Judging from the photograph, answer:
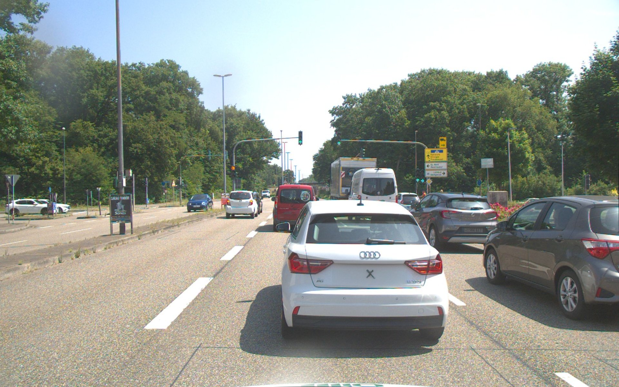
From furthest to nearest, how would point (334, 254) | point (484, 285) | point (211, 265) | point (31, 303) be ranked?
1. point (211, 265)
2. point (484, 285)
3. point (31, 303)
4. point (334, 254)

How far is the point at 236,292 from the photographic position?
7893 millimetres

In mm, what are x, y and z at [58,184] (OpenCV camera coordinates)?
(-35213, -719, 71532)

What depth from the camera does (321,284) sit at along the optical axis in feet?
16.0

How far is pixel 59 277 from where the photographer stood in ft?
30.0

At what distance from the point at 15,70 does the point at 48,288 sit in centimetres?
2956

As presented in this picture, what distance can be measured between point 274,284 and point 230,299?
4.80 ft

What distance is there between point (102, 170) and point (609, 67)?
220 feet

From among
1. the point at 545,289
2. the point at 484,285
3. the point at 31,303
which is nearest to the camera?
the point at 31,303

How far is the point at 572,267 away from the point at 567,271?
0.31 feet

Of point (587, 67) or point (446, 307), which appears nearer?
point (446, 307)

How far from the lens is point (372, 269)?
4.87 m

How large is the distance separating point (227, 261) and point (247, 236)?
21.2 ft

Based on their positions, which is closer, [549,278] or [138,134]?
[549,278]

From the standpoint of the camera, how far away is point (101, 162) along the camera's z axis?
7308 centimetres

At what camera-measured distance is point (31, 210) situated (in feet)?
166

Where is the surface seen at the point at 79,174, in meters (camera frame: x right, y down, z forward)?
(-33.02, -2.16, 73.18)

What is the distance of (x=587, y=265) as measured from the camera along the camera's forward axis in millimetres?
6241

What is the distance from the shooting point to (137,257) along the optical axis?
12.0 meters

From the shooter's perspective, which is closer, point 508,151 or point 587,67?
point 587,67

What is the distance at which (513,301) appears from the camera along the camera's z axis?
753 cm

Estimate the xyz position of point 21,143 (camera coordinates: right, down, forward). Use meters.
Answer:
(-21.20, -3.22, 37.61)

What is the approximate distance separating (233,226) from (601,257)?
1793cm
